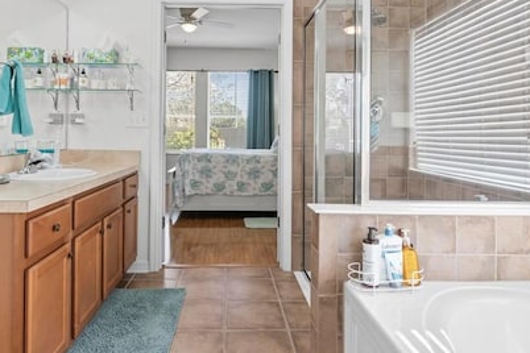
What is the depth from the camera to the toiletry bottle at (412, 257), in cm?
160.4
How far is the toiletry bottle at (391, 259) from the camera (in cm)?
159.1
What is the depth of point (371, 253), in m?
1.589
